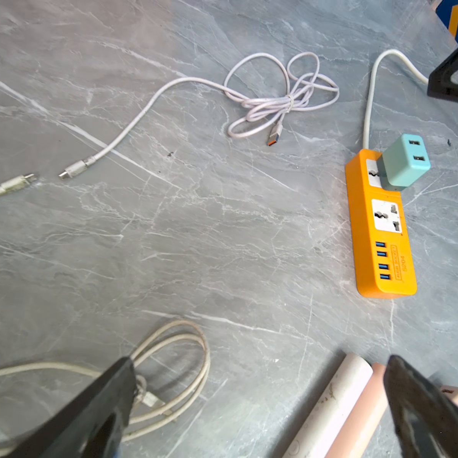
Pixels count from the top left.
Question: If the picture were flipped upside down, would the teal adapter be above the power strip?
Answer: No.

Question: To push the teal adapter off the farther of the photo's left and right edges, which side of it do I poke, right or left?
Answer: Right.

Question: For someone standing behind the camera and looking the same way, is the teal adapter to their left or right?
Answer: Right.

